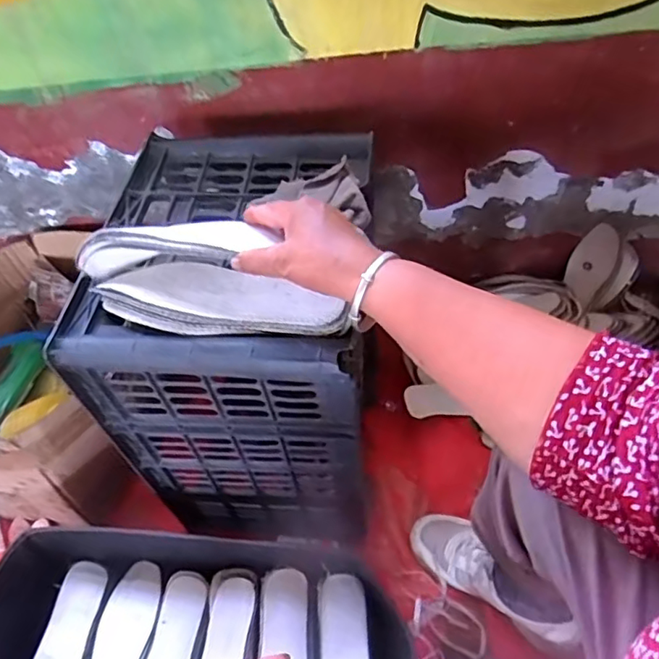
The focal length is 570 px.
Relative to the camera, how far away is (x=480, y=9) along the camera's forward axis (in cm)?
69.6

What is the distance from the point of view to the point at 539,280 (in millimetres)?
1025

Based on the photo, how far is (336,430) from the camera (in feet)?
1.906

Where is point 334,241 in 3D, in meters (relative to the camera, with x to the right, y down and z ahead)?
(0.004, -0.062, 0.398)

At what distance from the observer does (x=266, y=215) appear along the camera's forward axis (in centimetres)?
42.8

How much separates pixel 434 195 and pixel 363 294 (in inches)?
22.64

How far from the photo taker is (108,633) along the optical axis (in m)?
0.724

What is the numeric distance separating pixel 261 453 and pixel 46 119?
1.801 ft

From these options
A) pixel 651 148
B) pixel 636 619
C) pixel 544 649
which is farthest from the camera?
pixel 651 148

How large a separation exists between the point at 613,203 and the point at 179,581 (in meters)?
0.883

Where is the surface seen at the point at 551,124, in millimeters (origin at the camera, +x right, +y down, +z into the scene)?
(318, -294, 814)

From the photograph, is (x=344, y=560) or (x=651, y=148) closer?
(x=344, y=560)

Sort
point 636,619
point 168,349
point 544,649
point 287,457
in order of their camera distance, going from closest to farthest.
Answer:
1. point 636,619
2. point 168,349
3. point 287,457
4. point 544,649

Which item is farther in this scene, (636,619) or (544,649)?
(544,649)

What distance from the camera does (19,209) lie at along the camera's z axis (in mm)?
910

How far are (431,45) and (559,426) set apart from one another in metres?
0.560

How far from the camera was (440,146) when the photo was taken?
83.8 centimetres

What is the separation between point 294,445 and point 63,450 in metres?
0.328

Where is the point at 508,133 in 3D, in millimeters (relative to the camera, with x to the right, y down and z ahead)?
(260, -285, 827)

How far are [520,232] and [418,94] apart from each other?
13.38 inches

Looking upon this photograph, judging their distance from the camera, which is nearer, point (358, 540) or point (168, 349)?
point (168, 349)

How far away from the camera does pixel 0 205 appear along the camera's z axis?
902 millimetres

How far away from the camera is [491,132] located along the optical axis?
82.6 cm
